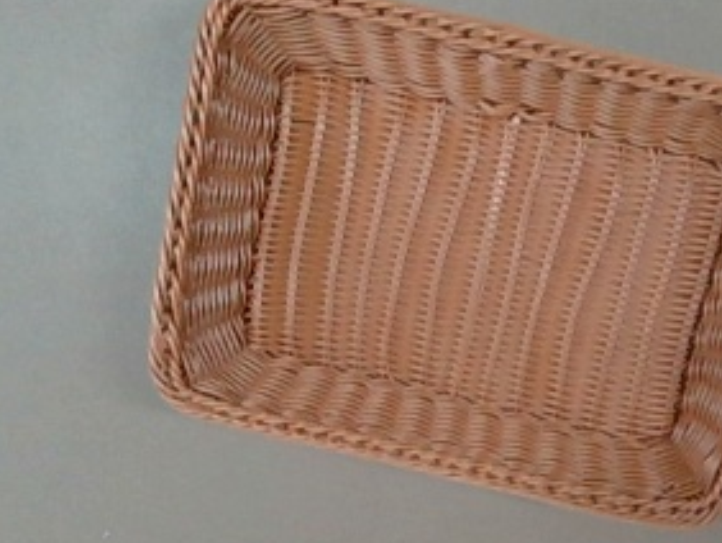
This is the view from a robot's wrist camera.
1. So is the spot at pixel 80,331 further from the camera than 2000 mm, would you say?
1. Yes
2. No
2.
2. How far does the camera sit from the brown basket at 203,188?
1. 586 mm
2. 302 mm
1.
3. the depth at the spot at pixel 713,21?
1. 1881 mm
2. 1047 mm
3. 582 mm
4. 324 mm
3.
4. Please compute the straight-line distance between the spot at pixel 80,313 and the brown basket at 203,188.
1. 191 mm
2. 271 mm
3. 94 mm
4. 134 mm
4.
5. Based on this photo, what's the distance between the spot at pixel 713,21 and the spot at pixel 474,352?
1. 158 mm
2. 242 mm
2.
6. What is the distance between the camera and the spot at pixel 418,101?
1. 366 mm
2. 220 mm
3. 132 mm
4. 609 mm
4.
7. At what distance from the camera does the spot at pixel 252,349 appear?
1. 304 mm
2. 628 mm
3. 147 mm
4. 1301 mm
2.
